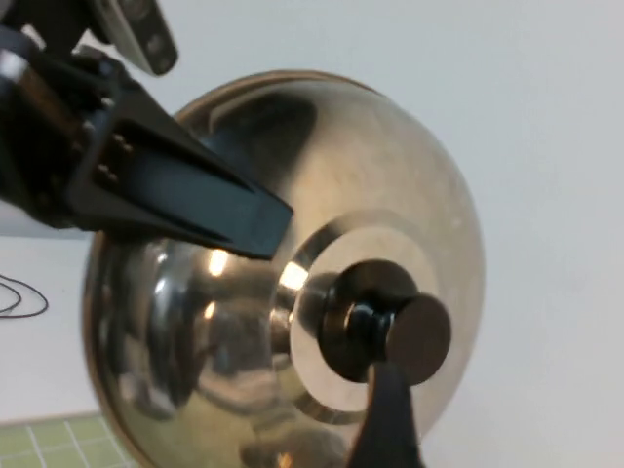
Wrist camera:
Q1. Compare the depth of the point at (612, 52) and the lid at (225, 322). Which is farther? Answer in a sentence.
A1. For the point at (612, 52) versus the lid at (225, 322), the deeper object is the point at (612, 52).

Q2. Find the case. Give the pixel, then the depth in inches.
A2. I can't find the case in this picture.

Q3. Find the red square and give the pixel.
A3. I'd need a view that shows the red square, and this one doesn't.

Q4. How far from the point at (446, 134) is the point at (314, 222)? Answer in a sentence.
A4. Between the point at (314, 222) and the point at (446, 134), the distance is 17.2 inches.

